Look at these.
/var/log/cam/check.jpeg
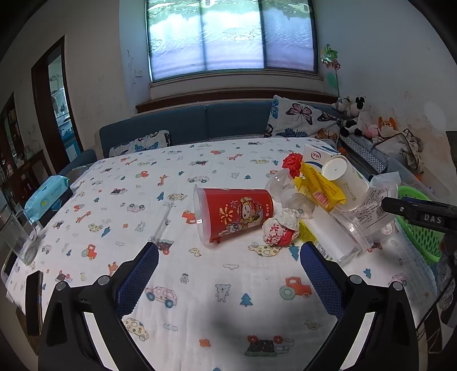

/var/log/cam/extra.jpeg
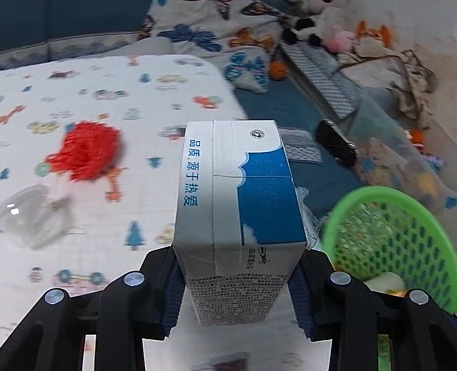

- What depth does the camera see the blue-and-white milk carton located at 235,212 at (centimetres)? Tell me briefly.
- Around 8.7 centimeters.
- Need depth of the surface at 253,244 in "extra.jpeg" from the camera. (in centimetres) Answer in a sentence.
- The surface at 253,244 in "extra.jpeg" sits about 8.0 centimeters away.
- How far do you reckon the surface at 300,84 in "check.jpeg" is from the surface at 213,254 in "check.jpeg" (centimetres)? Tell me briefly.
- Straight line: 212.8 centimeters.
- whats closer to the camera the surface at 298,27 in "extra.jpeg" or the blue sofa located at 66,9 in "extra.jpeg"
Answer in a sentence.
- That's the blue sofa located at 66,9 in "extra.jpeg".
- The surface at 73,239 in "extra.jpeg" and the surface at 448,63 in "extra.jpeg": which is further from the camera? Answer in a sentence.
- The surface at 448,63 in "extra.jpeg" is deeper.
